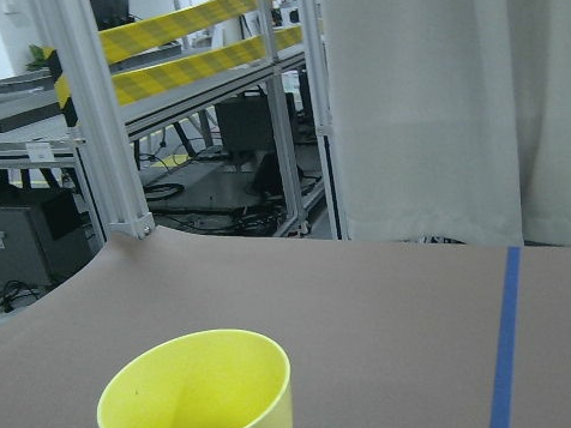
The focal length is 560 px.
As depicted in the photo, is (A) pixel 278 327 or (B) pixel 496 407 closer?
(B) pixel 496 407

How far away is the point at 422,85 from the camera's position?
3.406ft

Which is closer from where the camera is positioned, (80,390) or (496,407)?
(496,407)

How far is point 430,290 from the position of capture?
0.45 meters

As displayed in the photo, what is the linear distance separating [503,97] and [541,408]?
737 mm

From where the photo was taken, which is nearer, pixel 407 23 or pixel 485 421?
pixel 485 421

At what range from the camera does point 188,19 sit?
1877mm

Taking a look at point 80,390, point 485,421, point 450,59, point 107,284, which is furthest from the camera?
point 450,59

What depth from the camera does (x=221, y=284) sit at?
0.52 m

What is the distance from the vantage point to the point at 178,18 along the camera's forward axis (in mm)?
1825

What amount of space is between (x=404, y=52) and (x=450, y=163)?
0.754 feet

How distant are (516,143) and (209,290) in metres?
0.68

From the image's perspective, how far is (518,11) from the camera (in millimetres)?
925

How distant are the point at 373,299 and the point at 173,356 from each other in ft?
0.73

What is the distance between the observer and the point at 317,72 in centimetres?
110.4

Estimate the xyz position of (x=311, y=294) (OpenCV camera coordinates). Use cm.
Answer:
(2.2, 6.9, 47.3)

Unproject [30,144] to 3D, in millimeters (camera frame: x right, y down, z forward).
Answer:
(-661, -181, 1499)

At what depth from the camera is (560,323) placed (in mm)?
375

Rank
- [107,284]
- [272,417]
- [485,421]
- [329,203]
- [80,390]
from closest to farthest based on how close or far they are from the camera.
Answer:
[272,417] < [485,421] < [80,390] < [107,284] < [329,203]

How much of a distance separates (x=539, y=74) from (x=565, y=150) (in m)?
0.14

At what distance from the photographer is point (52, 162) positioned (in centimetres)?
149.6

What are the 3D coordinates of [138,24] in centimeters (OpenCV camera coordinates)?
(-42.6, -55.2, 166.4)

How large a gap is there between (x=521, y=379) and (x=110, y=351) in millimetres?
302
